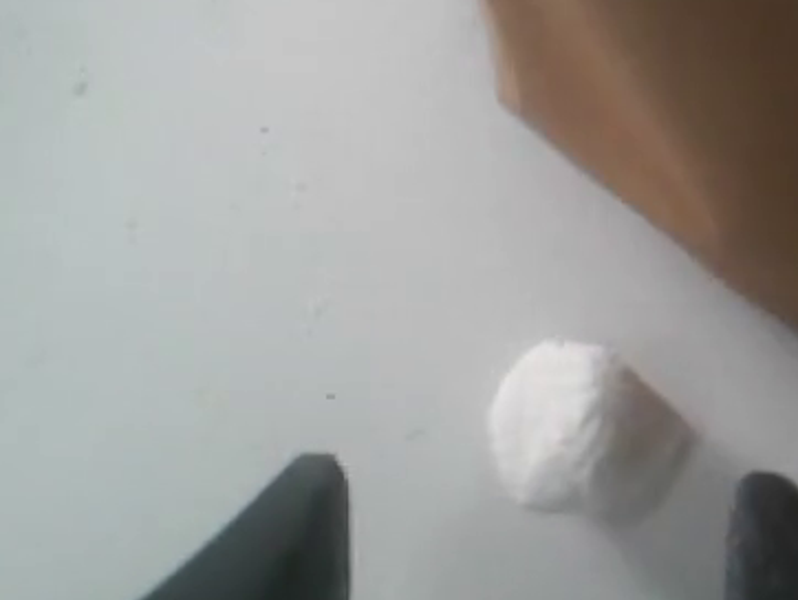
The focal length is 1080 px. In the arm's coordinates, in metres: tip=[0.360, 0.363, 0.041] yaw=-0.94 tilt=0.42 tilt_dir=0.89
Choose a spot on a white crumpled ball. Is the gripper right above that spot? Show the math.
White crumpled ball: at (589, 424)
Going straight down, the gripper lands at: (548, 518)
Offset right in the image ≈ 0.005 m
Offset up in the image ≈ 0.012 m
Image right, in the arm's axes = (cos(yaw), sin(yaw)) = (cos(-0.94), sin(-0.94)) = (0.590, -0.808)
Image up, in the arm's axes = (-sin(yaw), cos(yaw)) = (0.808, 0.590)
Move = offset right × image right + offset up × image up = 0.005 × (0.590, -0.808) + 0.012 × (0.808, 0.590) = (0.013, 0.003) m
Target = tip + move = (0.360, 0.363) + (0.013, 0.003) = (0.373, 0.366) m
Distance to move = √(0.013² + 0.003²) = 0.013 m
Lined up (within 0.02 m)? 0.013 < 0.02, so yes
